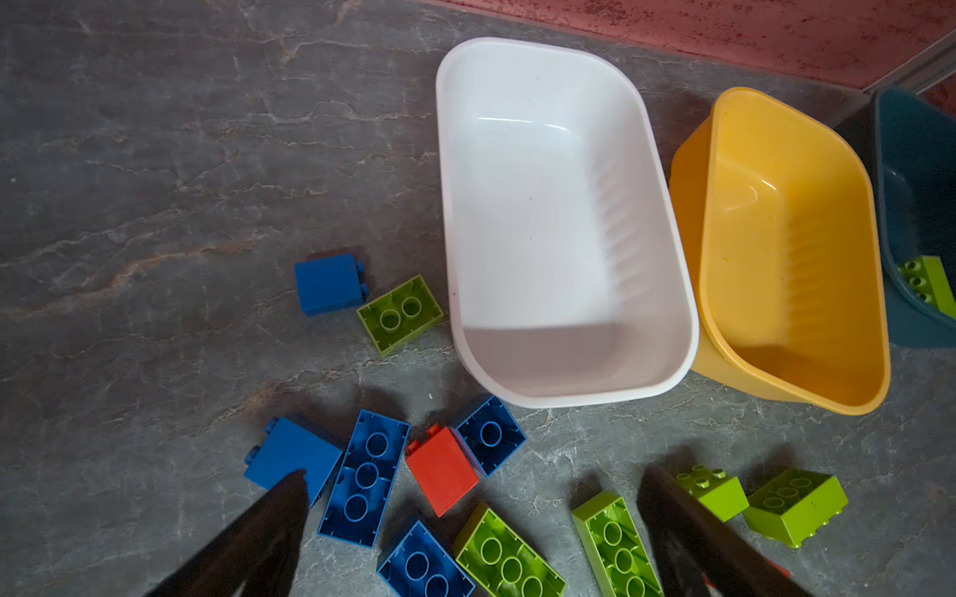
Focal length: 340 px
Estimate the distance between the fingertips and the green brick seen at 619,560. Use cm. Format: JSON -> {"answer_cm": 19.4}
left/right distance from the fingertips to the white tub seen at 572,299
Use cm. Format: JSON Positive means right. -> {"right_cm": 8.3}
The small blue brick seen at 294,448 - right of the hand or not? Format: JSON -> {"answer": false}
